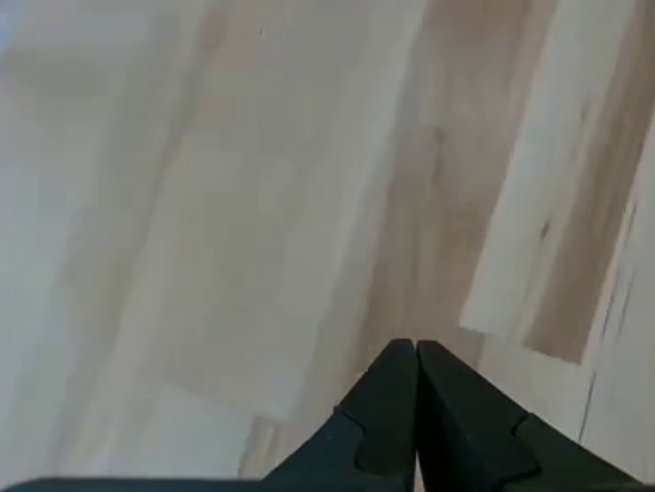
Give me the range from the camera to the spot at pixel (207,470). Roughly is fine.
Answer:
0.18 m
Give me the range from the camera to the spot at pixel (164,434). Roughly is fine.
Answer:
0.18 m
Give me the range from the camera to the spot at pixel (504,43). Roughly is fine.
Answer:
0.19 m
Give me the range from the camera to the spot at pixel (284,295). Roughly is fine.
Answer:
0.19 m
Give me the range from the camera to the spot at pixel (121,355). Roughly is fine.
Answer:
0.19 m
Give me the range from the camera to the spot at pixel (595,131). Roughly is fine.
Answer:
0.19 m
